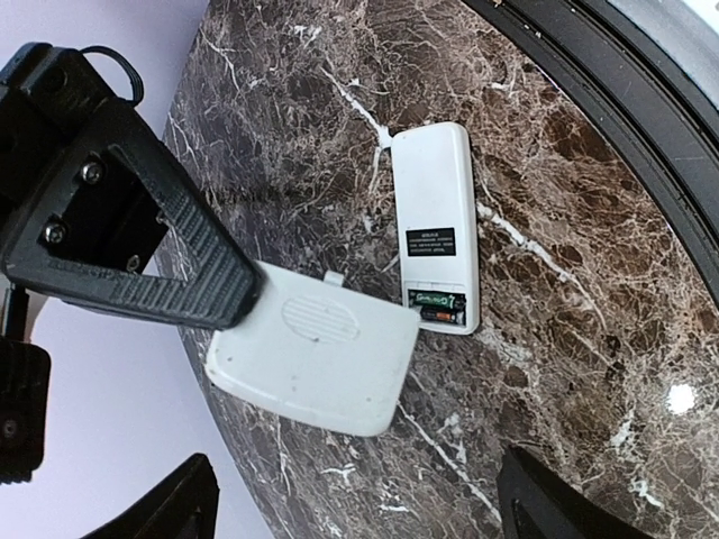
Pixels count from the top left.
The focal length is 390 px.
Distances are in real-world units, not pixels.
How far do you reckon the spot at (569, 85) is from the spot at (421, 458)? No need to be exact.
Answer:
290 mm.
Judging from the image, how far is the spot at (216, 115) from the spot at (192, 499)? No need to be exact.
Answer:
481 mm.
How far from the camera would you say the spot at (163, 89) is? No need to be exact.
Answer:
581 mm.
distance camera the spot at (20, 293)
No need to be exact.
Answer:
105 mm.
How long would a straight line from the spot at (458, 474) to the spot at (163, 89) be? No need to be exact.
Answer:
713 mm.
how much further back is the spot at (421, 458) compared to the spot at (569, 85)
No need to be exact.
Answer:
121 mm.
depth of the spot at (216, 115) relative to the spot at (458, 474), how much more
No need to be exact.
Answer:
192 mm.
